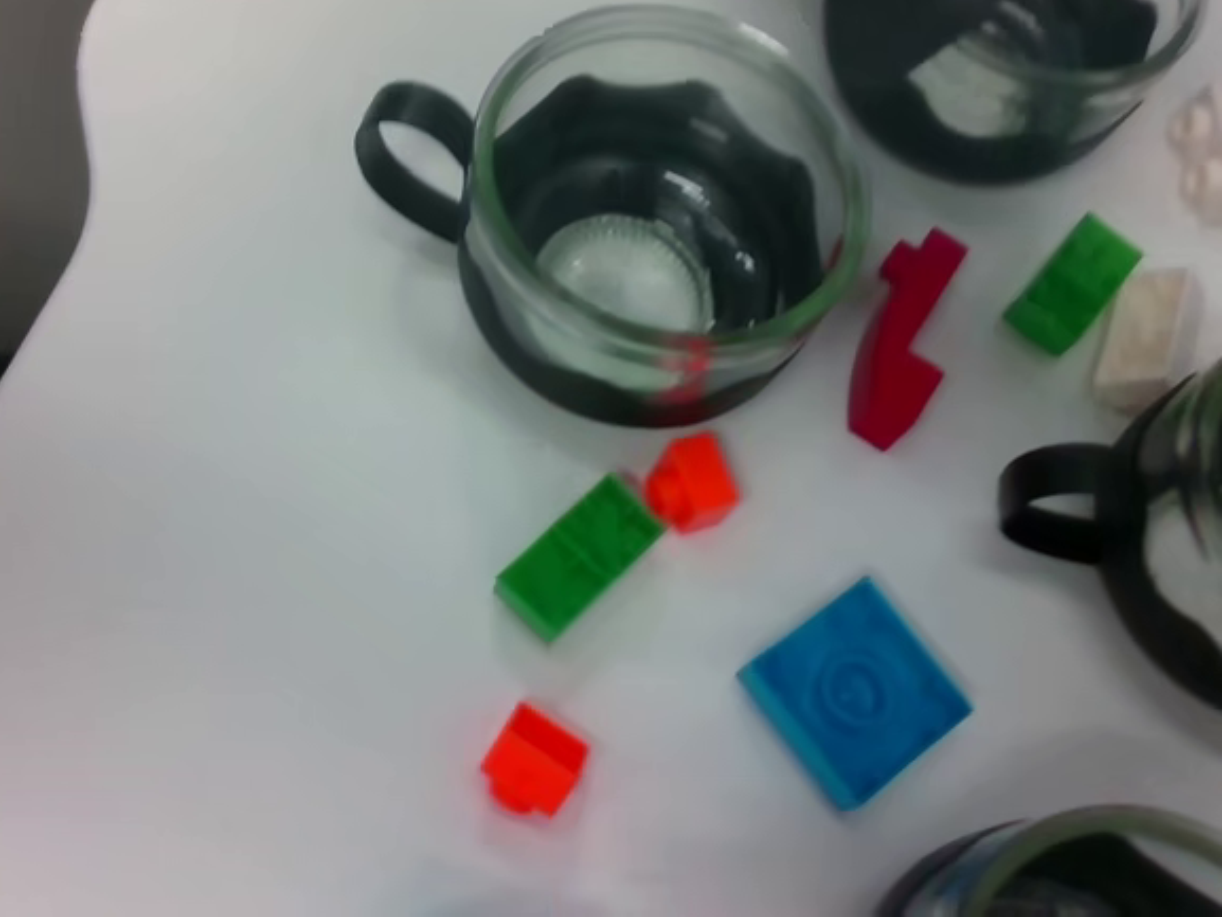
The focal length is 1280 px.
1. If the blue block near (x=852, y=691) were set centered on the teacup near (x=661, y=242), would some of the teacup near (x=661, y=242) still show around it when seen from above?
yes
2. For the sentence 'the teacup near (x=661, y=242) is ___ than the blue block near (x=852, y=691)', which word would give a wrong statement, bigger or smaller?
smaller
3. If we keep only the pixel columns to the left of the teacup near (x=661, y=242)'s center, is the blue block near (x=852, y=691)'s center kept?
no
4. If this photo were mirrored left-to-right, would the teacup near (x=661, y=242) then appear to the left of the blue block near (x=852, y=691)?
no
